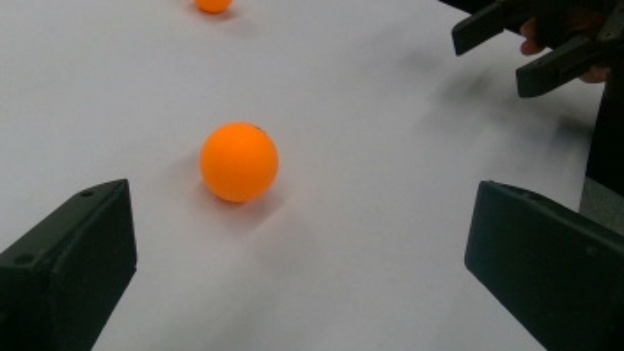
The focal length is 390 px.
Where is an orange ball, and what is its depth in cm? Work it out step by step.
Position in the image: (238, 153)
Endpoints: (239, 123), (239, 201)
Span in pixels = 201 - 123 = 78 px
Physical span: about 3.9 cm
Distance = focal length * physical span / span in pixels = 390 * 3.9 / 78 = 19.5 cm
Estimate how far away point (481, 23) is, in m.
0.297
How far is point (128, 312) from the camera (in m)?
0.161
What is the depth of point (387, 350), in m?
0.171
